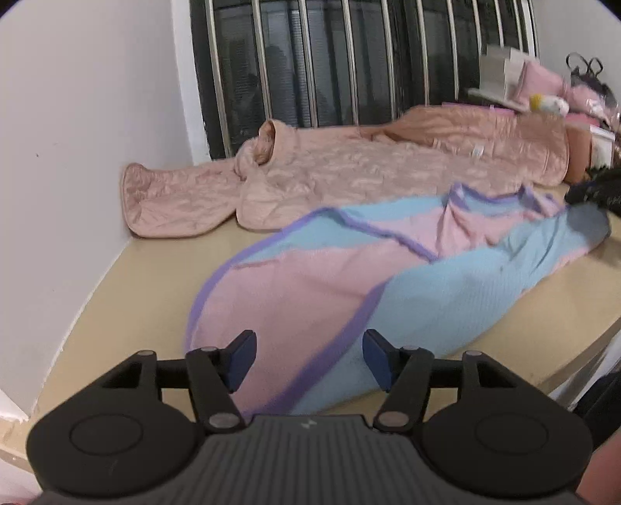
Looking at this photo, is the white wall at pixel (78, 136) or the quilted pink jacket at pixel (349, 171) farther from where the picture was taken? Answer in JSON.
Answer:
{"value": "quilted pink jacket"}
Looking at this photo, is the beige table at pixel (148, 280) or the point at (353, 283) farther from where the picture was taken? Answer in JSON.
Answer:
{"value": "beige table at pixel (148, 280)"}
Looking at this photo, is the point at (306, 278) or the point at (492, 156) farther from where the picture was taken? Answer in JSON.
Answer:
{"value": "point at (492, 156)"}
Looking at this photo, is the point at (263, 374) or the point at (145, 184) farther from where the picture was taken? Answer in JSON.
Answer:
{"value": "point at (145, 184)"}
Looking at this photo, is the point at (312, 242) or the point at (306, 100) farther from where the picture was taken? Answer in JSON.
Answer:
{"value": "point at (306, 100)"}
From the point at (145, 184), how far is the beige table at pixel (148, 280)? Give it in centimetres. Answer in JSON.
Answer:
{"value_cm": 25.0}
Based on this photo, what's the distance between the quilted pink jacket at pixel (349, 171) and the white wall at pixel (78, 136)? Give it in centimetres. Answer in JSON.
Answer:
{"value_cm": 43.5}
